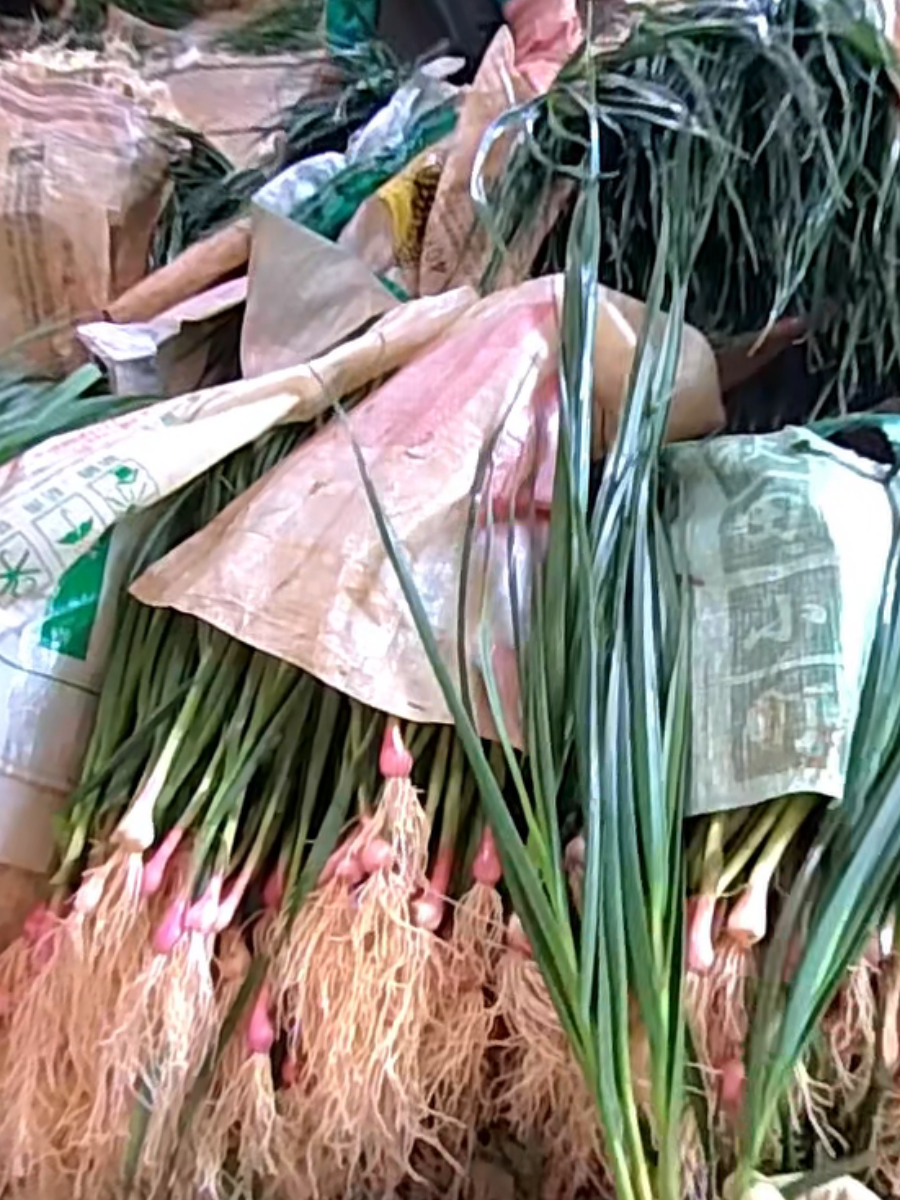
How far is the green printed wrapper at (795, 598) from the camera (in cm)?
47.8
